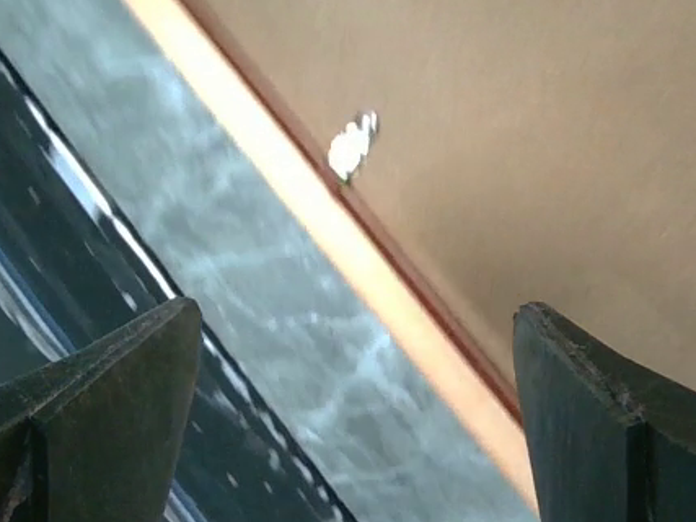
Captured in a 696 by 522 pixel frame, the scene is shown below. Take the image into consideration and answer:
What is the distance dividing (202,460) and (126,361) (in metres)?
0.18

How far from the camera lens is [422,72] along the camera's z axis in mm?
184

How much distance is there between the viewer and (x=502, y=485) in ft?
0.74

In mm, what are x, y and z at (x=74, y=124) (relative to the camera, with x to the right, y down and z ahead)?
(-97, -48, 253)

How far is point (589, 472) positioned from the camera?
0.311 feet

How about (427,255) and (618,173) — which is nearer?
(618,173)

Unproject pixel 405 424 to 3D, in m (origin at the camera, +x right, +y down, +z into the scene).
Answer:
(0.019, 0.054, 0.235)

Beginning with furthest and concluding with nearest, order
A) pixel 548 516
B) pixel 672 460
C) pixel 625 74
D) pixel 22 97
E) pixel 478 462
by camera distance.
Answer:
pixel 22 97 → pixel 478 462 → pixel 625 74 → pixel 548 516 → pixel 672 460

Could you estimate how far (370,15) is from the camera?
186 millimetres

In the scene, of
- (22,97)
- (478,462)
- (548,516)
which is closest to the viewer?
(548,516)

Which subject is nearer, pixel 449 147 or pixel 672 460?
pixel 672 460

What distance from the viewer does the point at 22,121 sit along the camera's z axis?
0.26m

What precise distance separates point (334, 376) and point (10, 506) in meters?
0.17

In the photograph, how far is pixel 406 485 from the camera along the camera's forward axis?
243mm

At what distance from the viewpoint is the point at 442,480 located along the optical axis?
0.23 metres

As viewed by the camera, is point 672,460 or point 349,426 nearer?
point 672,460

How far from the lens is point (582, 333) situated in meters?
0.12

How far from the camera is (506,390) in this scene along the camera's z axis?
0.20 meters

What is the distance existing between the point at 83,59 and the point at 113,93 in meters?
0.02

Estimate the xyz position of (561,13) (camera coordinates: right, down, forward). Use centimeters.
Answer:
(5.2, -6.0, 16.8)

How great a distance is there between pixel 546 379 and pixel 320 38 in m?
0.12

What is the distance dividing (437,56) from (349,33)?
26 mm

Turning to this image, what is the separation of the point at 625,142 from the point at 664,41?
0.083ft
